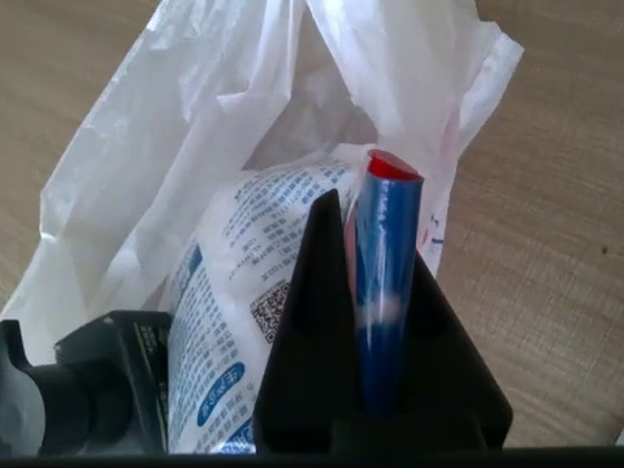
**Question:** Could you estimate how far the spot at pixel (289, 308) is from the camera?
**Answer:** 8.4 cm

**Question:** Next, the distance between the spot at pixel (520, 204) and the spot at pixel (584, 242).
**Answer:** 3.3 cm

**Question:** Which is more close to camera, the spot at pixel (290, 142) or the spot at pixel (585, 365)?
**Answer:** The spot at pixel (585, 365)

